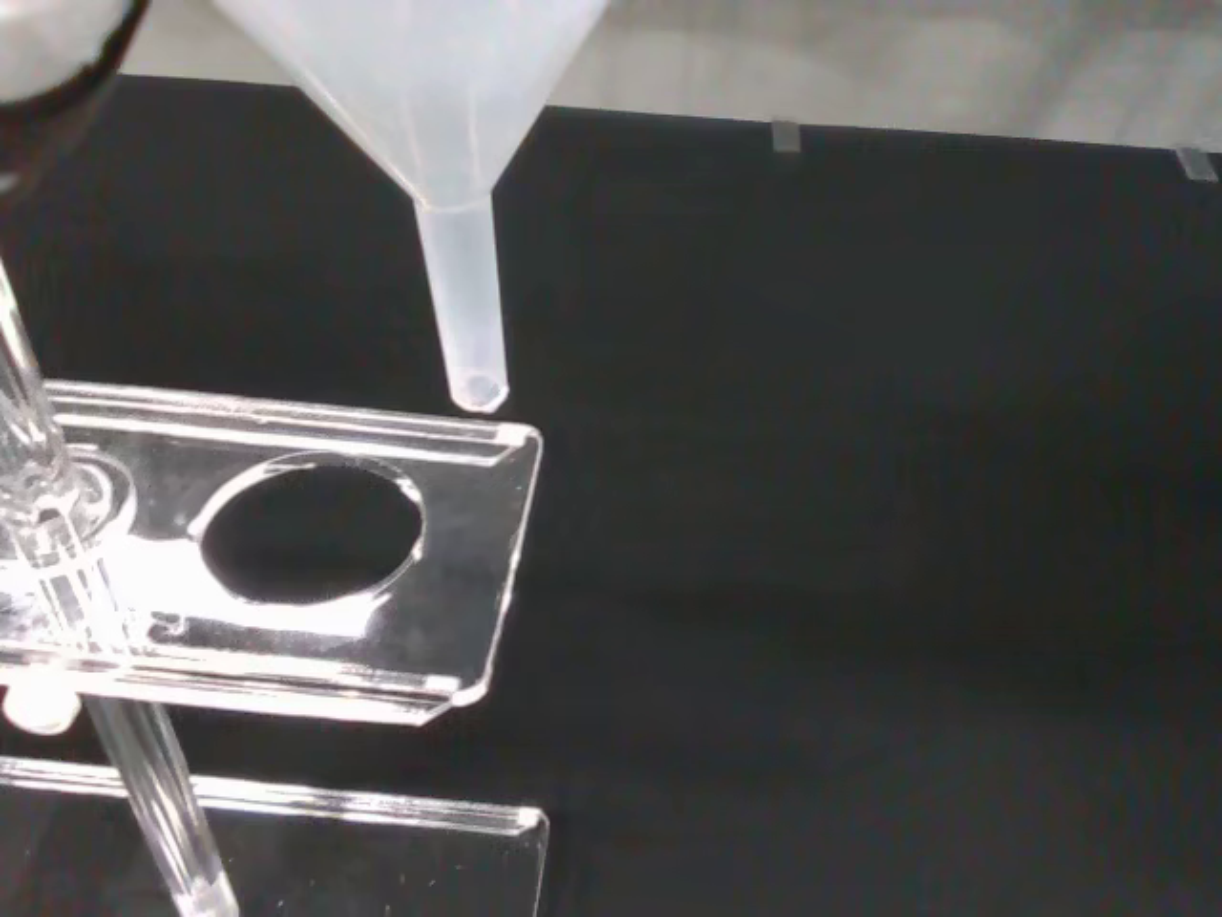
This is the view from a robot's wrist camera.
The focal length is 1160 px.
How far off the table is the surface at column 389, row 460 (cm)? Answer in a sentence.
It's 18.6 cm up.

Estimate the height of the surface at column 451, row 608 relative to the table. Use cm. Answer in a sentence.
It's 18.6 cm up.

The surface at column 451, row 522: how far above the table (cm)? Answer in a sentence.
It's 18.7 cm up.

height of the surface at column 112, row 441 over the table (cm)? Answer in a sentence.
Its height is 18.8 cm.

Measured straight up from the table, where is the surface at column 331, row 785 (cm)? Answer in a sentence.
It's 0.0 cm up.

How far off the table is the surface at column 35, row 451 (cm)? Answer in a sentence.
Its height is 19.8 cm.

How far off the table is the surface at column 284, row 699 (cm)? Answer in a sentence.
Its height is 17.9 cm.

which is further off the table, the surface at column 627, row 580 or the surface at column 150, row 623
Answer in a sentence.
It's the surface at column 150, row 623.

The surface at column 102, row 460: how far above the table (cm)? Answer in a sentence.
It's 18.8 cm up.

